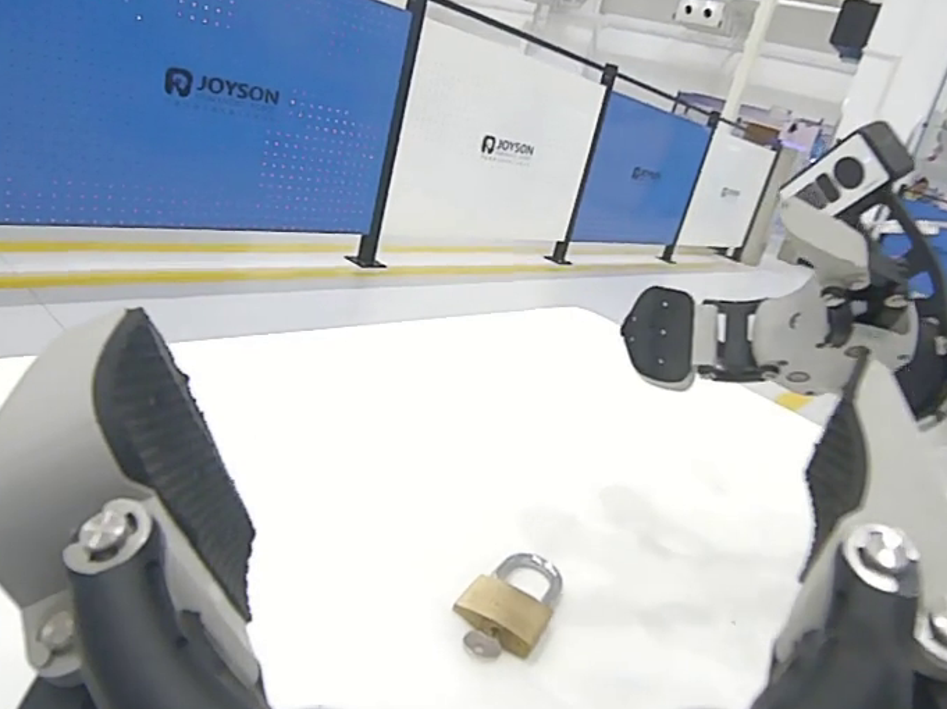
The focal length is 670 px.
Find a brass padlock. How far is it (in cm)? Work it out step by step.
Pixel: (515, 609)
Edge pixels: (477, 577), (542, 635)
Size in pixels = sqrt((542 - 477)^2 + (635 - 577)^2) = 87 px
Physical size ≈ 4.5 cm
Depth = focal length * physical size / size in pixels = 670 * 4.5 / 87 = 34.7 cm
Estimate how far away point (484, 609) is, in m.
0.34
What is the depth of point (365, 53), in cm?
249.1
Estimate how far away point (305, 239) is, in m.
2.66
